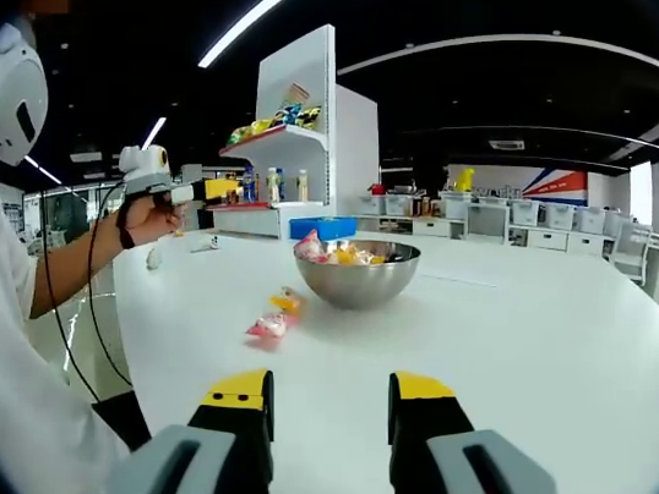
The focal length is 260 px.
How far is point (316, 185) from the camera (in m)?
1.371
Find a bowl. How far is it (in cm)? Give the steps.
Position in the image: (344, 285)
Edges: (301, 274), (413, 274)
Size in pixels = 413 - 301 = 112 px
Real size ≈ 15.7 cm
Depth = focal length · real size / size in pixels = 260 · 15.7 / 112 = 36.4 cm
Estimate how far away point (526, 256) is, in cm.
73.6
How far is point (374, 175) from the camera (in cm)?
369.3
